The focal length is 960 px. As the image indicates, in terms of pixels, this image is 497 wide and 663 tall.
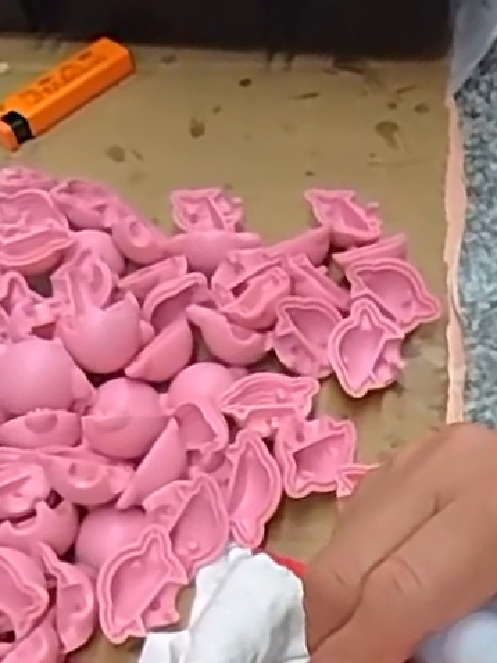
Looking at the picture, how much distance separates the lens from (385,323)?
0.362 meters

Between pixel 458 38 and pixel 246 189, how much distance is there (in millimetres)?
155

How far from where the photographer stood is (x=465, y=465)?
22.9cm

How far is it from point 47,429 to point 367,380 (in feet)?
0.378

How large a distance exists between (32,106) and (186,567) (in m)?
0.269

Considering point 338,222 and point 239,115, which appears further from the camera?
point 239,115

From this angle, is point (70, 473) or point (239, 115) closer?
point (70, 473)

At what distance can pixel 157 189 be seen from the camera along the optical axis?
45.6 centimetres

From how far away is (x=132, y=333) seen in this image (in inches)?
14.23

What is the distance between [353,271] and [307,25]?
0.224 metres

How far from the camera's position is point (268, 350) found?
36.3 centimetres

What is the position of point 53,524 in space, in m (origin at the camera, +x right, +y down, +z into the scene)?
(-0.064, 0.063, 0.309)

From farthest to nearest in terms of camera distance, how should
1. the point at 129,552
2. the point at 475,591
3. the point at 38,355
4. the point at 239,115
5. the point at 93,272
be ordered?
the point at 239,115
the point at 93,272
the point at 38,355
the point at 129,552
the point at 475,591

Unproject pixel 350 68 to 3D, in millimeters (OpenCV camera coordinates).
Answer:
(52, -130, 503)

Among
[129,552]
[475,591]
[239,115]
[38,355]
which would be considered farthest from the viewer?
[239,115]

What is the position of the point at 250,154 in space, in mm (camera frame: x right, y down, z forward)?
(2, -81, 468)

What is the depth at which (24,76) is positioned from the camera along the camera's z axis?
0.530 metres

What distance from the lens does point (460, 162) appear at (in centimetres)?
45.4

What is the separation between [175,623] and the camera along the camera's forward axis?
0.298 m

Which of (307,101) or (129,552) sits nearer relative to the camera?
(129,552)

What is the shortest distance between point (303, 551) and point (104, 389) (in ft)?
0.313

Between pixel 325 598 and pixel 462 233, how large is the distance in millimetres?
234

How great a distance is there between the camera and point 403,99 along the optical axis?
0.484 m
